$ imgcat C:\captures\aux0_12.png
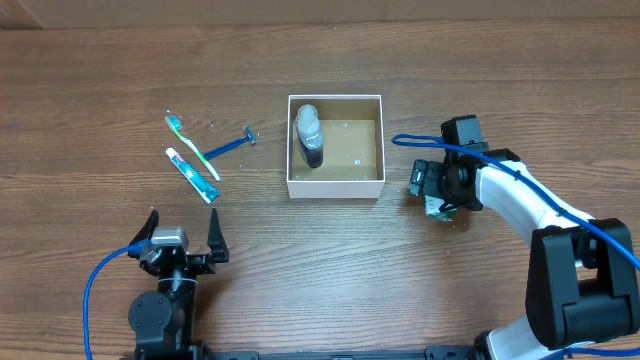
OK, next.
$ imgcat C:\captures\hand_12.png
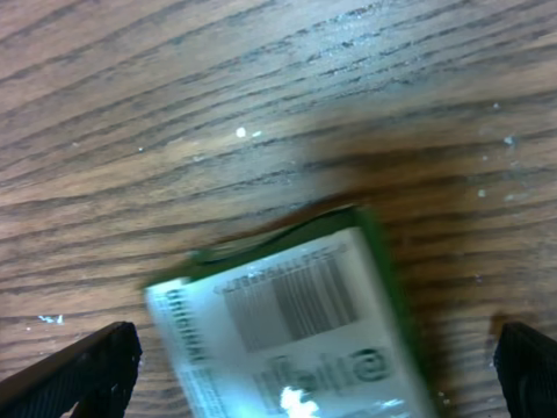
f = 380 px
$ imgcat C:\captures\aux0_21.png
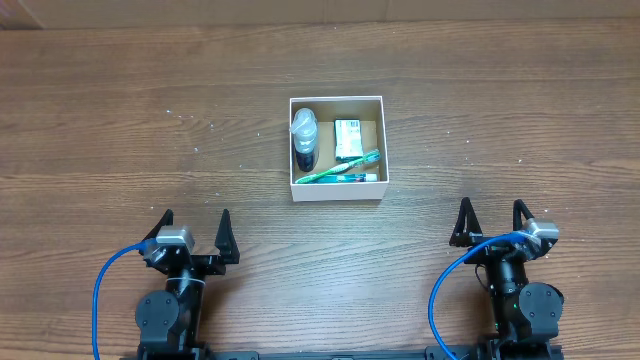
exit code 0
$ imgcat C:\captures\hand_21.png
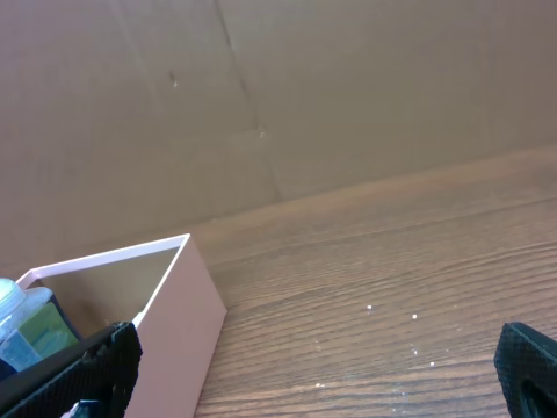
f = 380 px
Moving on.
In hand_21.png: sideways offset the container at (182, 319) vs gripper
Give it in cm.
11.4 cm left
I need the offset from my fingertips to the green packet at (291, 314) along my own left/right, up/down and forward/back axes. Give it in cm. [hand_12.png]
0.5 cm left, 1.2 cm up and 0.2 cm back
